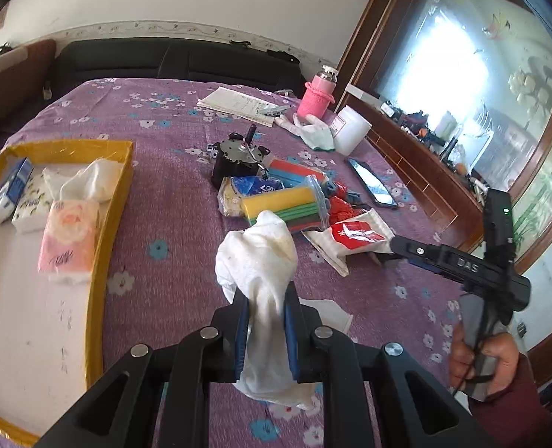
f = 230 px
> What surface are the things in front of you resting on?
A table with a flowered cloth
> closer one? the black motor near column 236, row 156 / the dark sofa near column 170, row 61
The black motor.
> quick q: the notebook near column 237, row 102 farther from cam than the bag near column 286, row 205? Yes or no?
Yes.
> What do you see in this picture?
A pile of assorted items and packets lies in front of black gripper fingers, with an open box on the left and a mirror on the right.
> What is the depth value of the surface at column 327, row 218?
0.267m.
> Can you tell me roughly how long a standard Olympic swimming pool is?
50 metres
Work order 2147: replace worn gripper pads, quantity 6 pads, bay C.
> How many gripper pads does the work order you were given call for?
6 pads
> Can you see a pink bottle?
Yes, there is a pink bottle in view.
